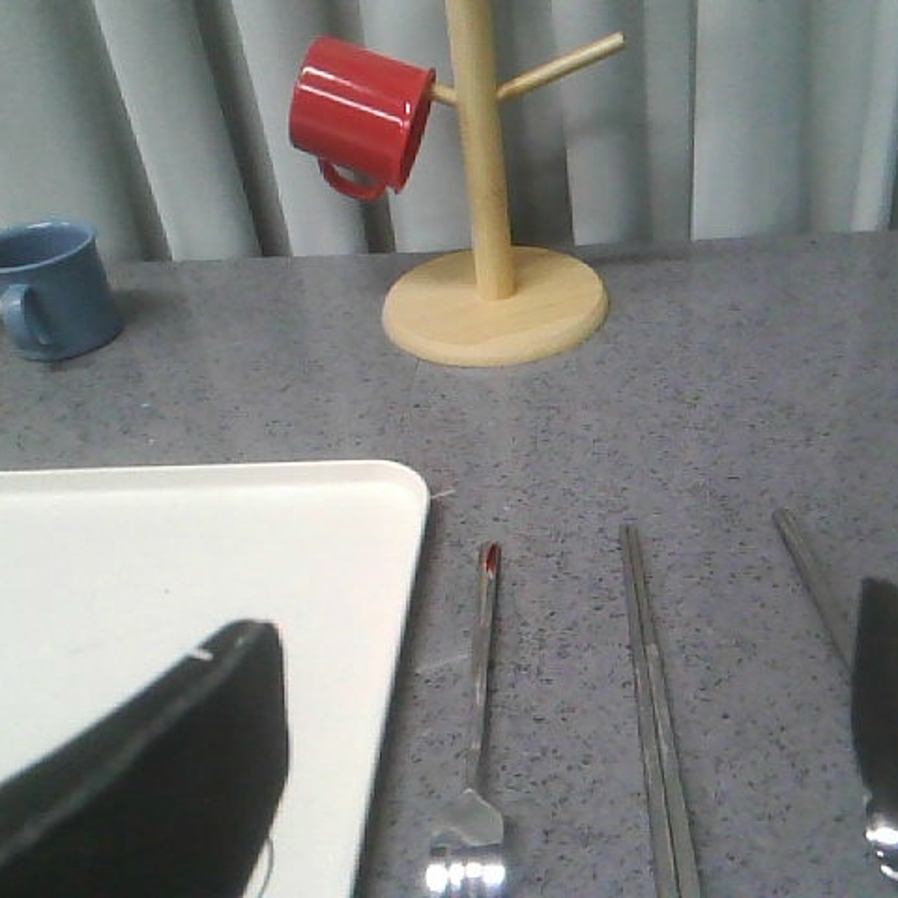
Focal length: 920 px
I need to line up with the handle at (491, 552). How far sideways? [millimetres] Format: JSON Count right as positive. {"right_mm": -36}
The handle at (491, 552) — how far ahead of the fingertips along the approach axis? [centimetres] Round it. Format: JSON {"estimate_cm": 28}
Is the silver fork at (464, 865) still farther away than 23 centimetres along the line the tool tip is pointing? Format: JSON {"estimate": false}
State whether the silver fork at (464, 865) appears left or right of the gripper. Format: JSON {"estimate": "left"}
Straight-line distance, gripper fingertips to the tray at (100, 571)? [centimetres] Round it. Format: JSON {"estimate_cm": 38}
